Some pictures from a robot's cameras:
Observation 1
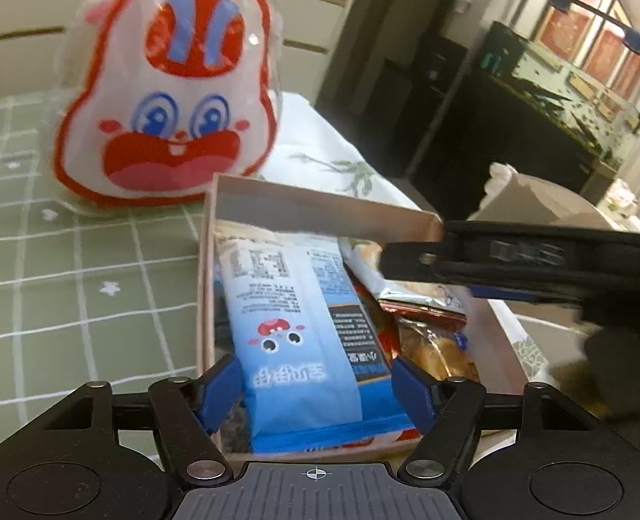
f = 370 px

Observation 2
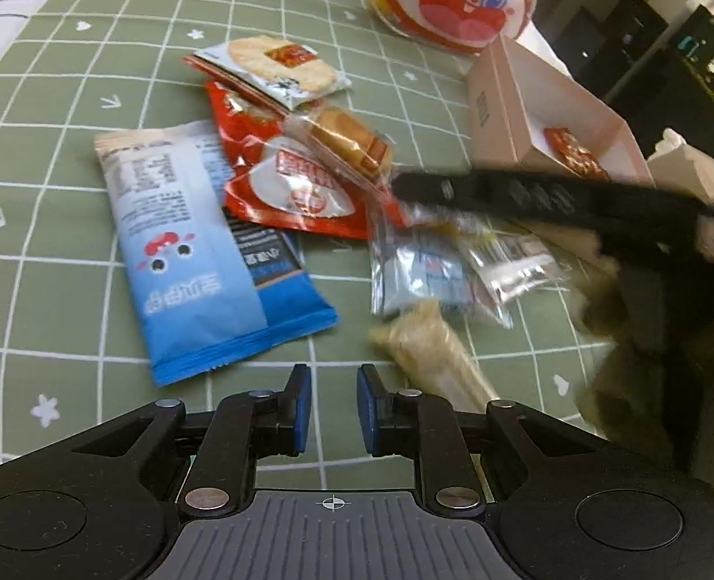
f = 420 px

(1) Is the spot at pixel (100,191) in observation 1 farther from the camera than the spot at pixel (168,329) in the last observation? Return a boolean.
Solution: true
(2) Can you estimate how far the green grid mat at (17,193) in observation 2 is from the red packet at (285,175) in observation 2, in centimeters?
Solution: 15.5
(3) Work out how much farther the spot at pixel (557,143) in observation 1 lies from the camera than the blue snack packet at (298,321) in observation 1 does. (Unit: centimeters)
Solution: 135.2
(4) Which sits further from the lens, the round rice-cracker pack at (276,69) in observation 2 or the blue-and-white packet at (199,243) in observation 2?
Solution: round rice-cracker pack
